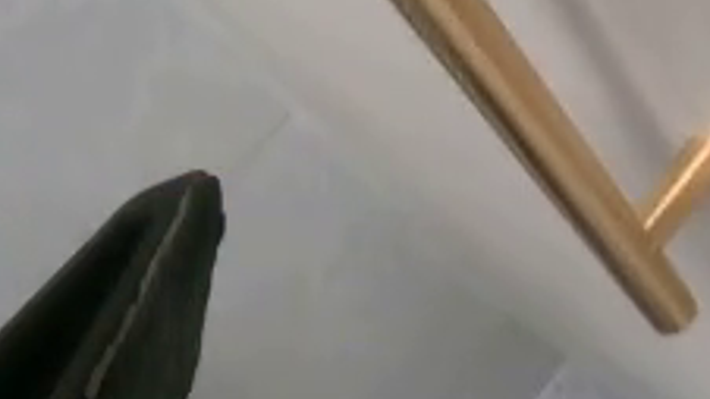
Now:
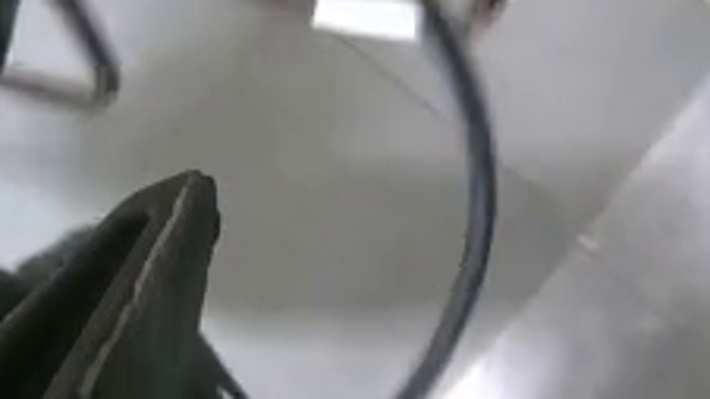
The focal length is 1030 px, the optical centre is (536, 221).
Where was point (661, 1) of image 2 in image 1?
[480, 329]
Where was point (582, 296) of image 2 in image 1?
out of view
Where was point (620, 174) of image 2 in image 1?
out of view
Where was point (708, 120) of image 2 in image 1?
out of view
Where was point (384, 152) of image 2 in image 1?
out of view
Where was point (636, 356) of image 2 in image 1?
out of view
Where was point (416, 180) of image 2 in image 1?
out of view
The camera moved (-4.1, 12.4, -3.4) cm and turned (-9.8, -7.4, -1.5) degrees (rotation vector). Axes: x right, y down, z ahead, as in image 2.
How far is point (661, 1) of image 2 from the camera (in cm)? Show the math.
In image 1: (480, 329)
Lens distortion: small
Without the rotation = (480, 329) rotated by (9.8, 7.4, 1.5) degrees = (613, 152)
Disparity in y = 152 − 1 = 151 px
Pixels from centre = 152 − 221 = -69 px
Depth = (focal length × move down − pixels from centre × move ahead) / disparity = (1030 × 12.4 − (-69) × (-3.4)) / 151 = (12772 − 234.6) / 151 = 12537.4 / 151 = 83.0 cm
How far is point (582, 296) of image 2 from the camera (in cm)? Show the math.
In image 1: out of view, so can't triangulate
Depth by eye ≈ 91.0 cm
